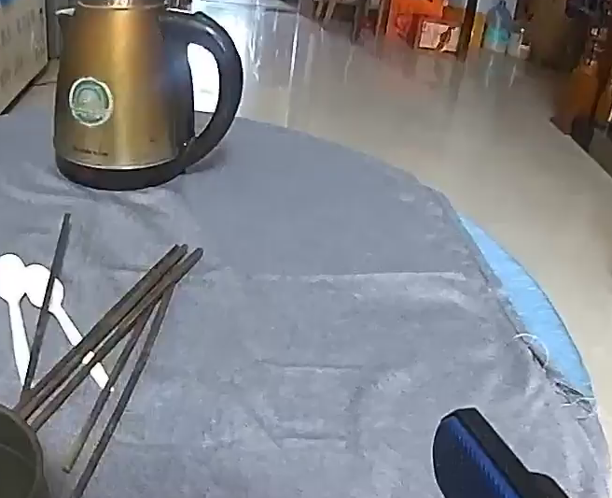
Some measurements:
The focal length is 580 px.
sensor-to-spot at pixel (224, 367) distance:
406 millimeters
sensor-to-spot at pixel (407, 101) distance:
2956 millimeters
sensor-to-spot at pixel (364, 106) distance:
2760 millimeters
